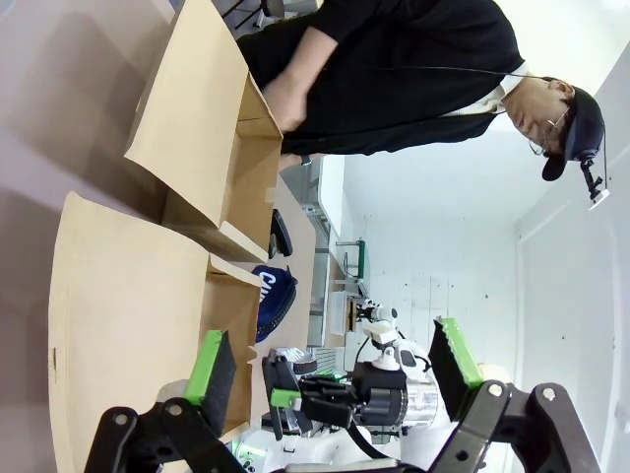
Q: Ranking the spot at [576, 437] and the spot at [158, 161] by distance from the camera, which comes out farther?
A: The spot at [158, 161].
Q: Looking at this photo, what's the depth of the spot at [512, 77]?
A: 61 cm.
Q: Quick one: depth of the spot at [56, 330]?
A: 18 cm.
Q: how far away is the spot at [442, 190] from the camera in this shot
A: 328 cm.
